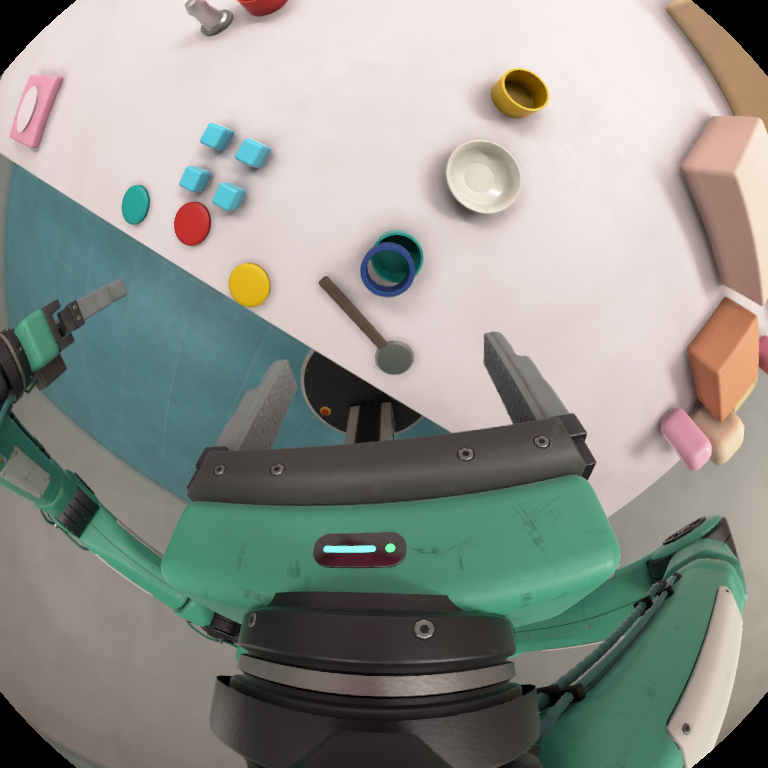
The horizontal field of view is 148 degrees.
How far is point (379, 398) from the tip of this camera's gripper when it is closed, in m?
1.087

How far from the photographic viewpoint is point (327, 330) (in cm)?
45.4

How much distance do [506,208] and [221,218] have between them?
1.317 feet

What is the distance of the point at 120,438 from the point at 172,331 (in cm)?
155.7

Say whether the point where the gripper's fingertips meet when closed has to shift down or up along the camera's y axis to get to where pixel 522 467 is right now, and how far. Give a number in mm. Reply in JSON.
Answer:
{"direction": "down", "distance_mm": 33}

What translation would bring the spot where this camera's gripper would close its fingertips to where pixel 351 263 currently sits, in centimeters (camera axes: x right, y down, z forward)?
(-4.7, -15.7, 23.1)

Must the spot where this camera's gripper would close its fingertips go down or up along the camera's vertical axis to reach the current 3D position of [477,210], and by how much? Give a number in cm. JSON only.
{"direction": "up", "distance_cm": 20.5}

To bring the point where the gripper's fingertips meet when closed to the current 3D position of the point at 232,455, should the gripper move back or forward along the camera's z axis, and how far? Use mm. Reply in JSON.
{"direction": "back", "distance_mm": 82}

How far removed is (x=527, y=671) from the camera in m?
1.550

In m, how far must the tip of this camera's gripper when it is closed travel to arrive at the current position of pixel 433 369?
0.336

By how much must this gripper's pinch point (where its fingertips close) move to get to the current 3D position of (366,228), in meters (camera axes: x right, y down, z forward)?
(-0.025, -0.199, 0.202)

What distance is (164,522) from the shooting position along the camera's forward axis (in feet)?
6.796

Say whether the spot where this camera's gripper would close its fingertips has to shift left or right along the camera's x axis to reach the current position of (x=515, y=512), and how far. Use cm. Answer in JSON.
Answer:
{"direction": "right", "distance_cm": 2.6}

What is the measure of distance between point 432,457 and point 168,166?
54.6 centimetres

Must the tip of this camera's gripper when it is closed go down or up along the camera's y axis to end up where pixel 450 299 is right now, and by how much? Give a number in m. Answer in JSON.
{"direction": "up", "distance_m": 0.113}

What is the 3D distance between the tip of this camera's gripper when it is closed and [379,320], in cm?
29.2

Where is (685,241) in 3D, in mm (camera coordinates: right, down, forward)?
(585, -276, 309)

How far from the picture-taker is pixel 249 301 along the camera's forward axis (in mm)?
416

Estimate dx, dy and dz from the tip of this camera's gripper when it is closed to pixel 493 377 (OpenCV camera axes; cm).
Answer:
(5.5, 1.0, -1.9)

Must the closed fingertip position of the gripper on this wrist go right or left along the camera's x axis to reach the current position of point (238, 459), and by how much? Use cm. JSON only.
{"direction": "left", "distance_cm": 4.5}
